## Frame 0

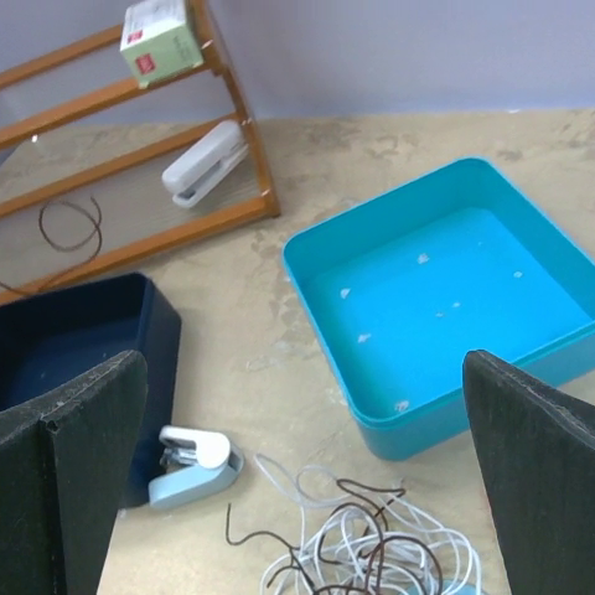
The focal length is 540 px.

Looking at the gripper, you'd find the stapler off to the left in this shot.
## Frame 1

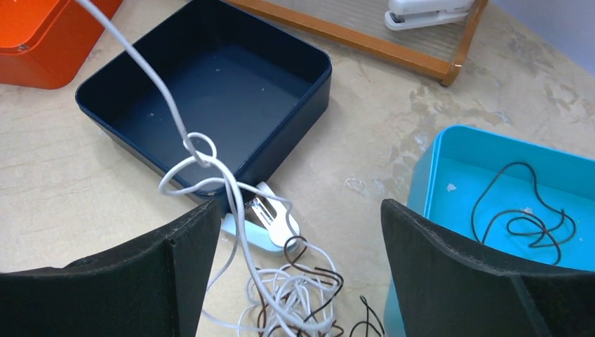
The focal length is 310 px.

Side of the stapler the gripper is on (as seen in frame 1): left
